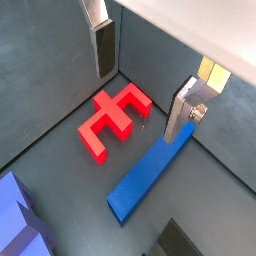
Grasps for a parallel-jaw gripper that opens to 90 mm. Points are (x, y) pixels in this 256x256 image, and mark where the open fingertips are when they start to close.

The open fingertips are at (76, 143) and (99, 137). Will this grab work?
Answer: Yes

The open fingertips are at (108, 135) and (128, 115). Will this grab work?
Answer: Yes

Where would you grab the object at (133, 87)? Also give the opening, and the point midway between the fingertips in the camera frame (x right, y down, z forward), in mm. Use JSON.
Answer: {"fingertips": [[104, 133], [131, 117]], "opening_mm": 69, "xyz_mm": [-14, -6, 355]}

